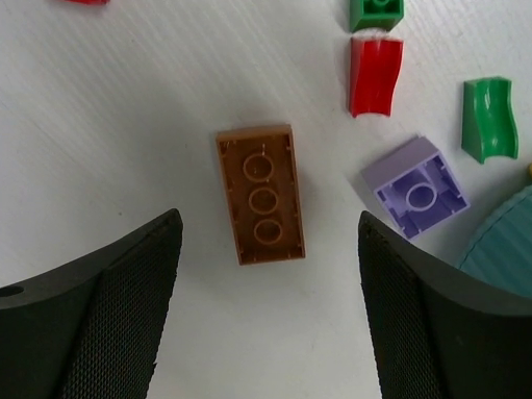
Which lies at a shorter distance from the camera: the lilac brick seen at (413, 183) or the green brick seen at (376, 4)?
The green brick
Looking at the picture, what's the actual width of the lilac brick seen at (413, 183)?
3.1 cm
How far is the green brick seen at (376, 4) from the lilac brick seen at (413, 183)?
7.2 cm
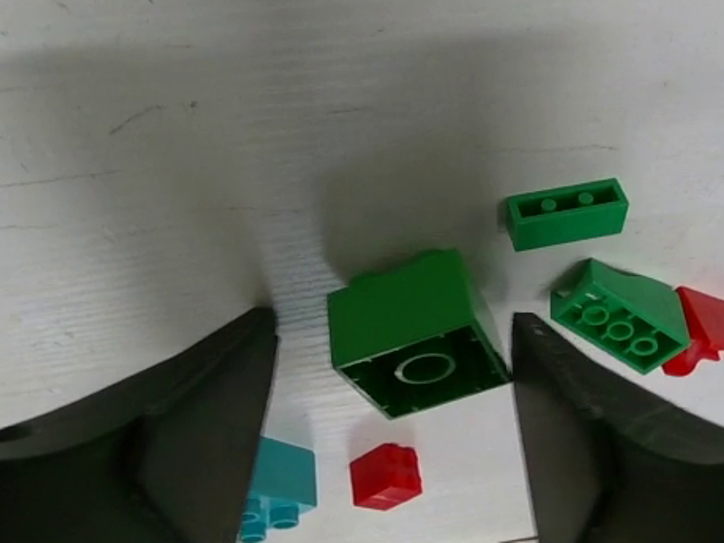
Which lies at a shorter distance from the camera: the green brick seen at (412, 327) or the small red brick seen at (384, 474)?
The green brick
Looking at the picture, what's the actual width of the small red brick seen at (384, 474)?
2.4 cm
How far is the small red brick seen at (384, 474) from the green brick seen at (412, 327)?
10.5 cm
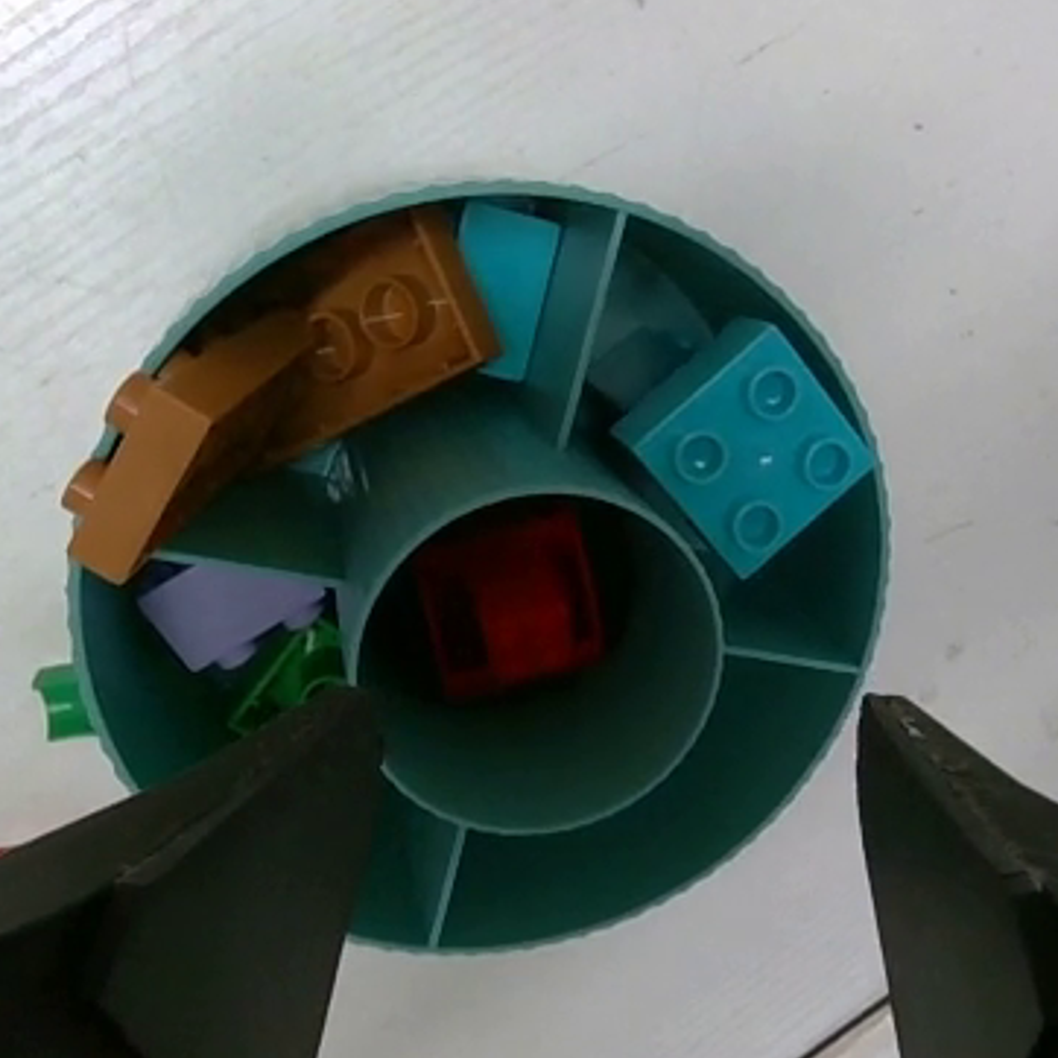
Looking at the picture, what's the actual width of the blue brick seen at (743, 434)?
3.1 cm
